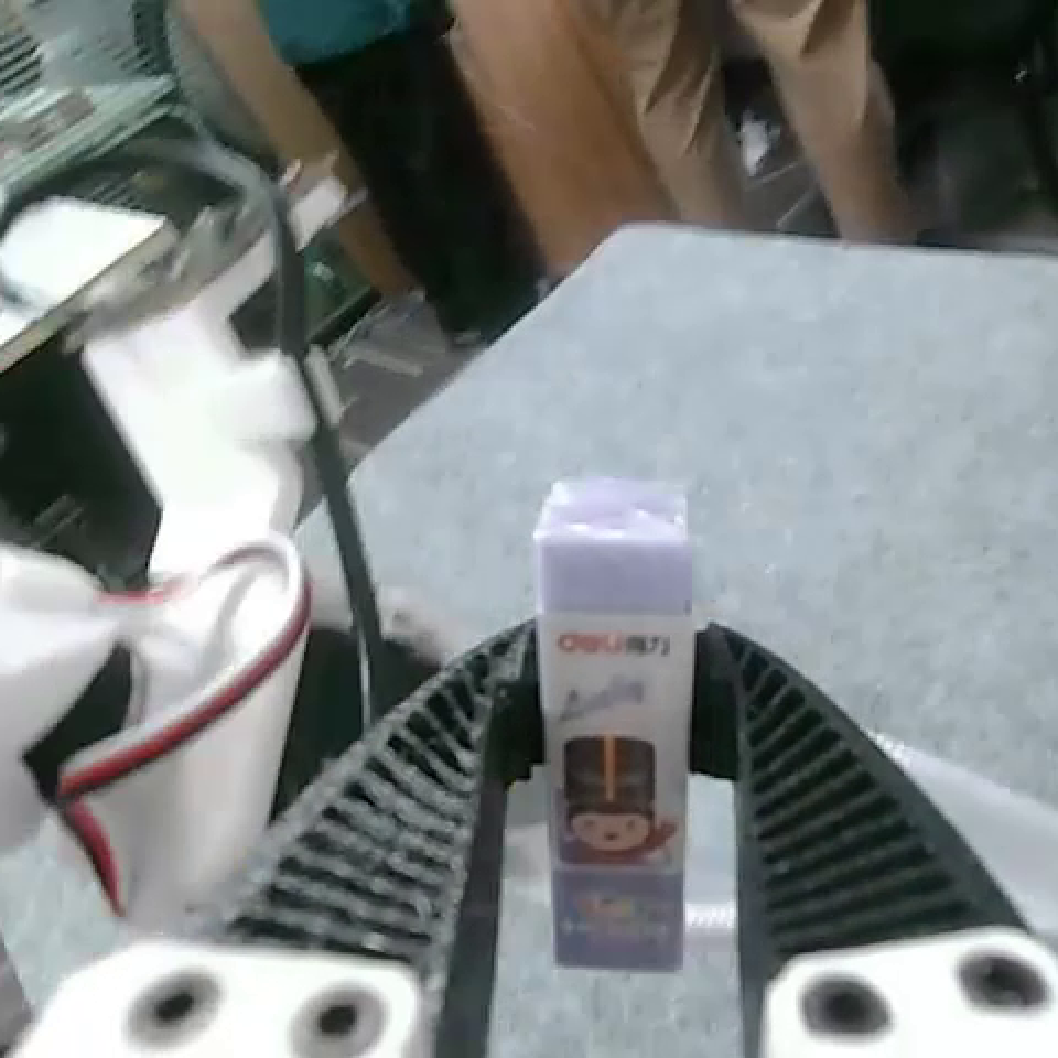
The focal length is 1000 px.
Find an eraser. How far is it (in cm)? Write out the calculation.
Position in the image: (616, 633)
Edges: (545, 727), (688, 723)
Size in the image = sqrt((688 - 545)**2 + (727 - 723)**2) = 143 px
Actual size ~ 1.8 cm
Depth = focal length * actual size / size in the image = 1000 * 1.8 / 143 = 12.6 cm
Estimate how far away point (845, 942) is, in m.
0.087
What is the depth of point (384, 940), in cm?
8.4
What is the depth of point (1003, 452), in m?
0.459
